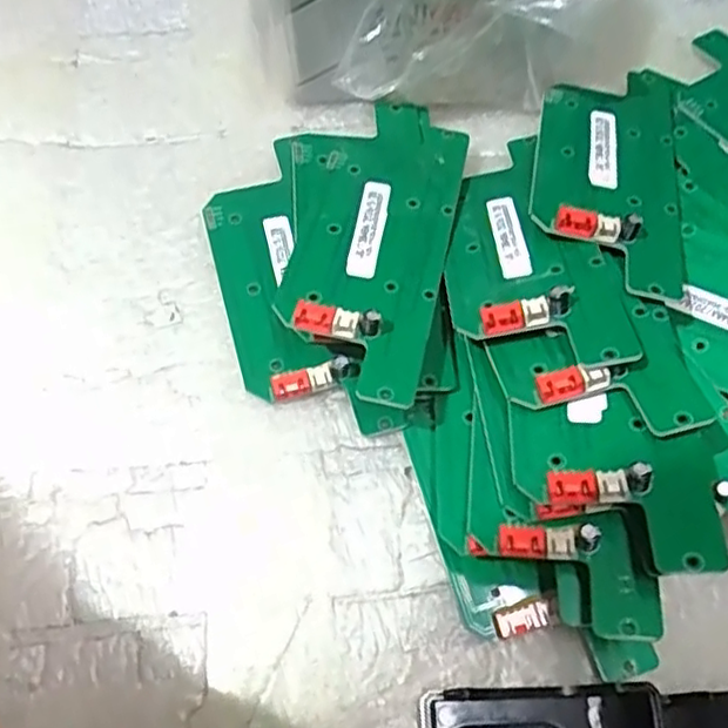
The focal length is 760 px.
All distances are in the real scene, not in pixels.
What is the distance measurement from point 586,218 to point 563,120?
0.068m

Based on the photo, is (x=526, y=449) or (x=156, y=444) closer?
(x=526, y=449)

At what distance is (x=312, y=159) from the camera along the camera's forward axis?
308 mm

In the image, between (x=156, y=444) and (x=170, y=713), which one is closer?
(x=170, y=713)

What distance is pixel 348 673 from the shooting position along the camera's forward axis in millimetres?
240

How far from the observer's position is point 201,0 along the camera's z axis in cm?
37.6

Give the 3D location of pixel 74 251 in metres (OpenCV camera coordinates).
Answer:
(-0.115, -0.045, 0.302)

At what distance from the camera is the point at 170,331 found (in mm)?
292

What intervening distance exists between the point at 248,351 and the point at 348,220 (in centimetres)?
6.2

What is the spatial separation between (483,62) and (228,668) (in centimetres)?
25.6

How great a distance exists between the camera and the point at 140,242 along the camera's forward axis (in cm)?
30.7

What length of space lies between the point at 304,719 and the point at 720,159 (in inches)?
10.75

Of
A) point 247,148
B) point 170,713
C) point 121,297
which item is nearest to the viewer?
point 170,713

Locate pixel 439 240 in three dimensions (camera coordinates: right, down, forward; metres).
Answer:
(0.029, -0.047, 0.285)

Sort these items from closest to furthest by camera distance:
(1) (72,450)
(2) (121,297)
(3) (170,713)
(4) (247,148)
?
(3) (170,713), (1) (72,450), (2) (121,297), (4) (247,148)

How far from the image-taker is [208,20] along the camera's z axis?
373mm

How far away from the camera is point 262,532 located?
0.259m

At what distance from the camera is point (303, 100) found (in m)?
0.339

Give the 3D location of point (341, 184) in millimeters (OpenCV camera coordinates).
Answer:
(-9, -71, 298)

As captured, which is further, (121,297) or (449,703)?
(121,297)

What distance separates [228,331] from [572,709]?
6.91 inches

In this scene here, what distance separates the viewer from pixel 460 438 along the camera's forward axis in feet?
0.849

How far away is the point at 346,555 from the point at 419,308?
8.9 centimetres
